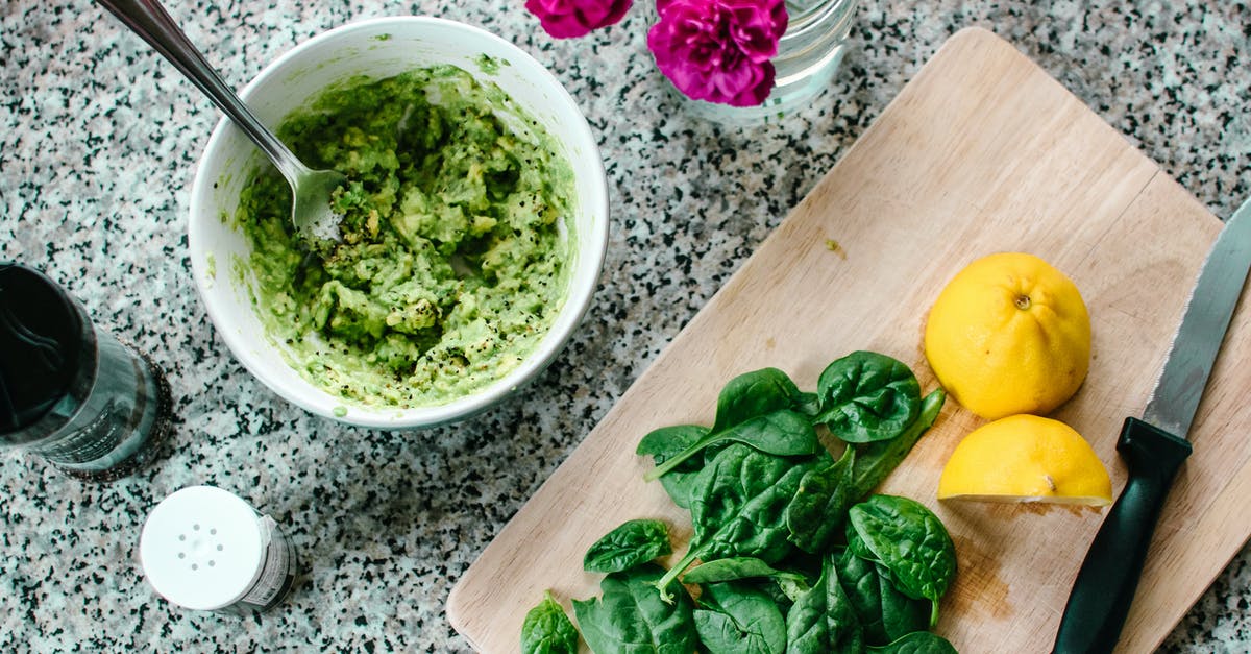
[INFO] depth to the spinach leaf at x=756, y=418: 0.61m.
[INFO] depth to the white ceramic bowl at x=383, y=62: 0.61m.
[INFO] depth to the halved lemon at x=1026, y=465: 0.58m.
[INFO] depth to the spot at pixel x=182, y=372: 0.66m.
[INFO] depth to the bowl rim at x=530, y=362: 0.57m.
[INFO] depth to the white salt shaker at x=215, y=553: 0.60m.
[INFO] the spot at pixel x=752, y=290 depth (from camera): 0.63m.
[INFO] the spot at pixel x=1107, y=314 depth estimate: 0.63m.
